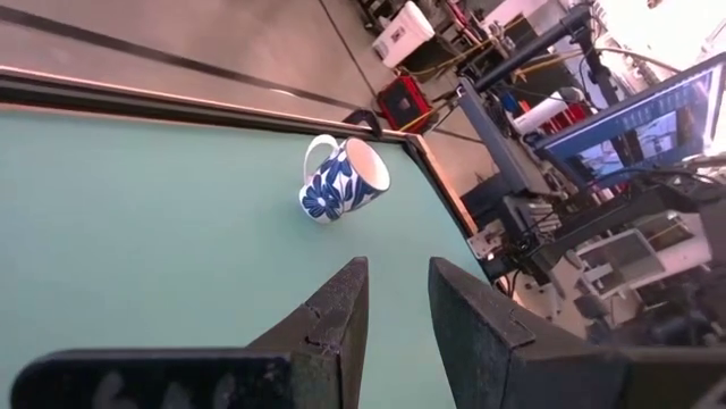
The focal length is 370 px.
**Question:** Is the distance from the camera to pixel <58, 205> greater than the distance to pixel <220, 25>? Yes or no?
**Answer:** No

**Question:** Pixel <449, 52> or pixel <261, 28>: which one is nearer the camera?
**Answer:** Pixel <261, 28>

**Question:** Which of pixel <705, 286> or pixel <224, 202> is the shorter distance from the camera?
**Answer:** Pixel <224, 202>

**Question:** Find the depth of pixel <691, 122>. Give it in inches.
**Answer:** About 40.9 inches

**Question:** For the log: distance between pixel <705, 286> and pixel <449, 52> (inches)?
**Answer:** About 171.3 inches

